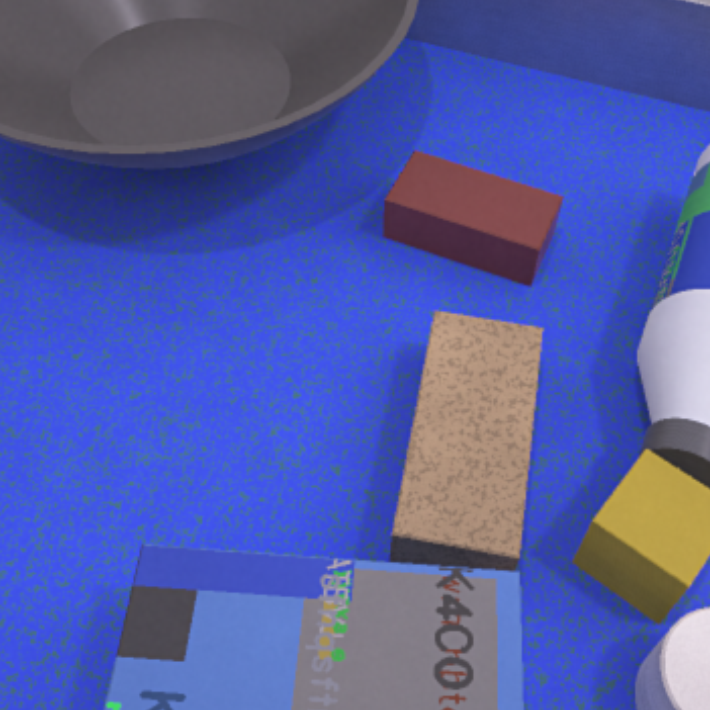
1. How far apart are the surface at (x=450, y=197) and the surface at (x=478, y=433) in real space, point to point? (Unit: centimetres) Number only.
11.9
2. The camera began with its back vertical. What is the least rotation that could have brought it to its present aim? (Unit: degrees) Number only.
55
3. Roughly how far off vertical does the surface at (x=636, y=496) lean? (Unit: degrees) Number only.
90
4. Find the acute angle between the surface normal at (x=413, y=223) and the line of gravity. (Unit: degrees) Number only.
90
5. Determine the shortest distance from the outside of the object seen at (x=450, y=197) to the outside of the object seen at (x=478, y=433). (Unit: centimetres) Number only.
4.2
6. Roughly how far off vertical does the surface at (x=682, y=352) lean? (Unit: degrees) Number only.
49
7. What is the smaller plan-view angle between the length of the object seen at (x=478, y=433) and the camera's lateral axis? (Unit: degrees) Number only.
79
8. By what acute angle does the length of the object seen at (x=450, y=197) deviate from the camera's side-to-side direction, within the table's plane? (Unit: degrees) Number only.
24
